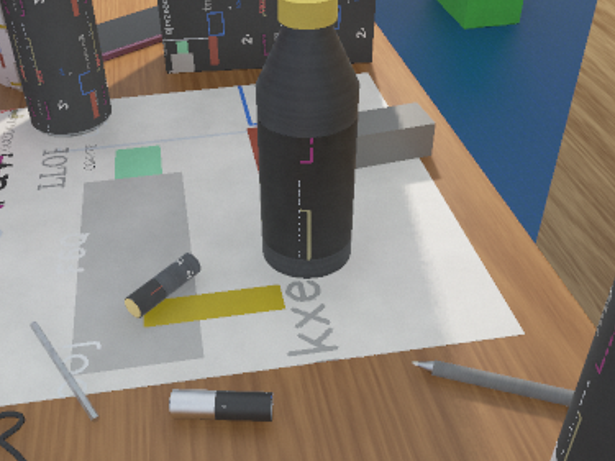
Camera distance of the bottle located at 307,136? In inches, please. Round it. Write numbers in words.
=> fifteen inches
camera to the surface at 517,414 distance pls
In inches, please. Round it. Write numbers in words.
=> fourteen inches
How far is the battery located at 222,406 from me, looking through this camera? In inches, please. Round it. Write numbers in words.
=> fourteen inches
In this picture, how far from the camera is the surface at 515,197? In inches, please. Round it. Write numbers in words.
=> sixty-four inches
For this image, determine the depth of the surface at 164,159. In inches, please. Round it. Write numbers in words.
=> twenty-two inches
